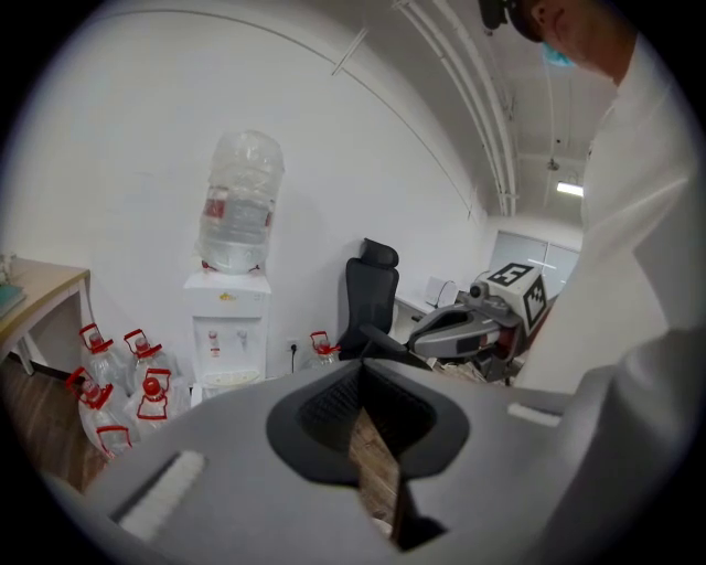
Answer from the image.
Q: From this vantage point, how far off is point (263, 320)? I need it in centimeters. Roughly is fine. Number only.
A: 58
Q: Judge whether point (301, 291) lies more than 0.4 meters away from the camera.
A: Yes
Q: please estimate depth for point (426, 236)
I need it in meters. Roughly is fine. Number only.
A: 1.59
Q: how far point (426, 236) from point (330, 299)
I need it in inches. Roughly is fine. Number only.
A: 46
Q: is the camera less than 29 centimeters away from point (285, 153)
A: No
